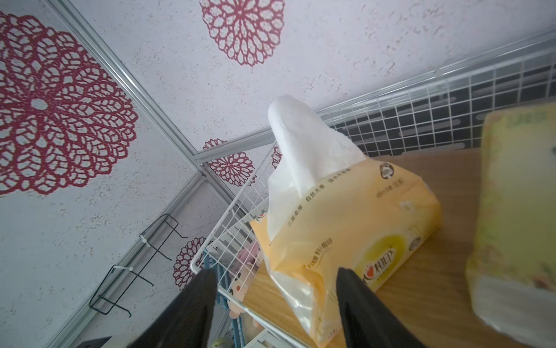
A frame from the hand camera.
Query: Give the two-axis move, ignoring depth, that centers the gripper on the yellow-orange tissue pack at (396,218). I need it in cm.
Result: 8.0 centimeters to the right and 0.3 centimeters up
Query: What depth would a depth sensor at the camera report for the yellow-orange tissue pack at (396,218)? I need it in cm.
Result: 13.0 centimeters
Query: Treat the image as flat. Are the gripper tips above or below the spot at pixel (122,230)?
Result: below
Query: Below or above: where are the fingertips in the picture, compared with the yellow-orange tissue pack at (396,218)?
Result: below
